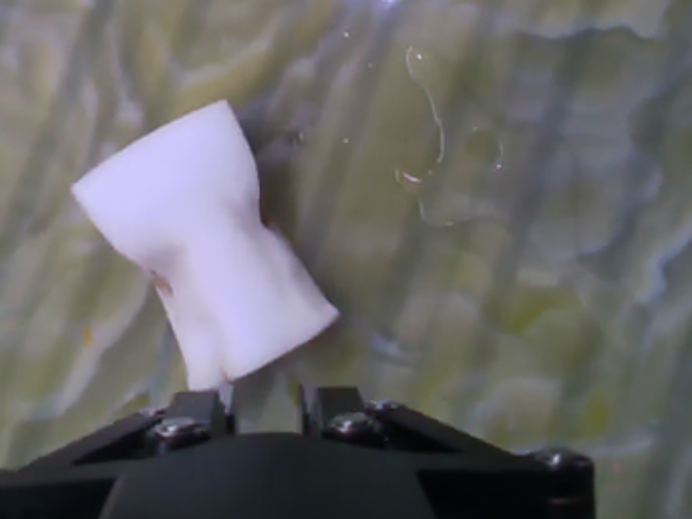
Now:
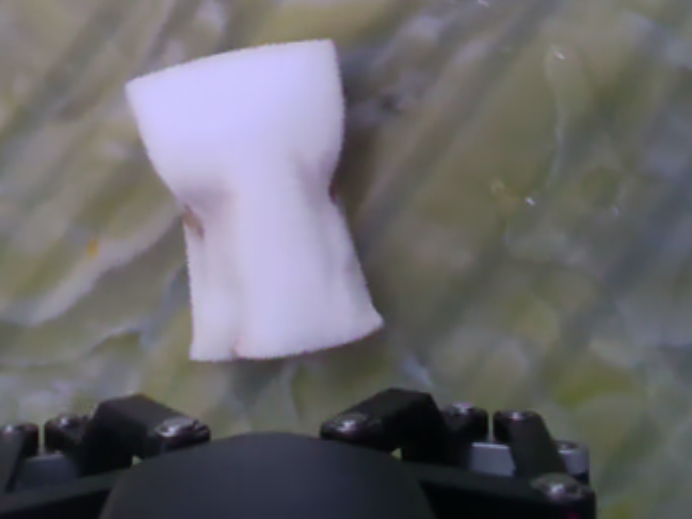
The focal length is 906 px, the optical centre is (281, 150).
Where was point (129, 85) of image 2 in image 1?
[74, 188]
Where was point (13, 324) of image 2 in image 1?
[42, 420]
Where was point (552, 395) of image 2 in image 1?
[502, 327]
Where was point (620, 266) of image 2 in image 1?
[523, 206]
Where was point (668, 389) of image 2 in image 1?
[598, 294]
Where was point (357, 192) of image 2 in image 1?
[289, 216]
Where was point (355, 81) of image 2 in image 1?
[258, 127]
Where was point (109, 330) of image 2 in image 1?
[123, 397]
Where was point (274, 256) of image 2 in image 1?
[232, 285]
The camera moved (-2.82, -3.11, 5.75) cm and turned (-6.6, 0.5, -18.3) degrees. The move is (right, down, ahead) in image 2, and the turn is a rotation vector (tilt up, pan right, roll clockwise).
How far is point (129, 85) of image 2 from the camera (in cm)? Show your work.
Same point in image 1: (74, 188)
Lens distortion: small
Corrected for the turn = (74, 188) rotated by (6.6, -0.5, 18.3) degrees = (80, 16)
Shift in y = 16 - 85 = -69 px
Pixels from centre = 16 - 150 = -134 px
Depth = (focal length * move down - pixels from centre * move ahead) / shift = (906 * (-3.11) - (-134) * 5.75) / (-69) = (-2817.66 - (-770.5)) / (-69) = -2047.16 / (-69) = 29.7 cm
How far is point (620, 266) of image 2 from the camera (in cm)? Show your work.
Same point in image 1: (523, 206)
Lens distortion: small
Corrected for the turn = (523, 206) rotated by (6.6, -0.5, 18.3) degrees = (500, 175)
Shift in x = 500 - 620 = -120 px
Pixels from centre = 500 - 281 = 219 px
Depth = (focal length * move right - pixels from centre * move ahead) / shift = (906 * (-2.82) - 219 * 5.75) / (-120) = (-2554.92 - 1259.25) / (-120) = -3814.17 / (-120) = 31.8 cm
